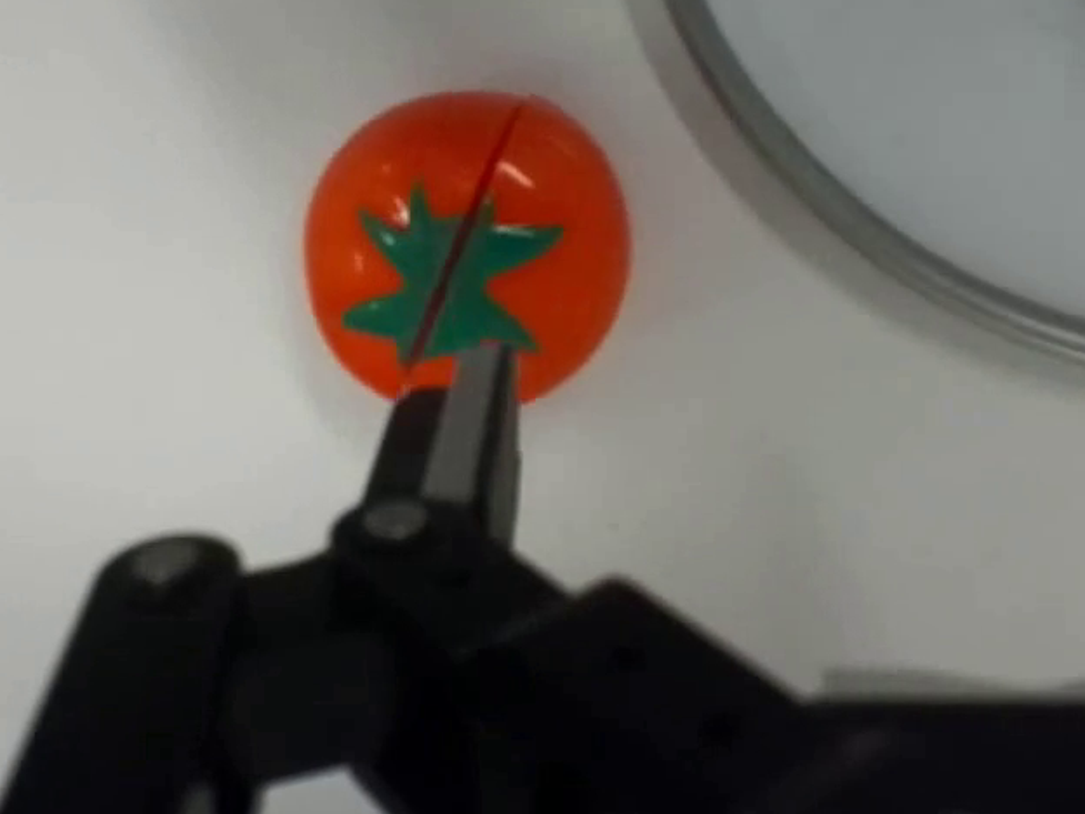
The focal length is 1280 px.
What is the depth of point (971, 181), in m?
0.240
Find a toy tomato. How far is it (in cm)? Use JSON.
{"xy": [468, 207], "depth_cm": 20.6}
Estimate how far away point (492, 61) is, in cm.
24.3
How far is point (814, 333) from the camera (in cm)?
25.3
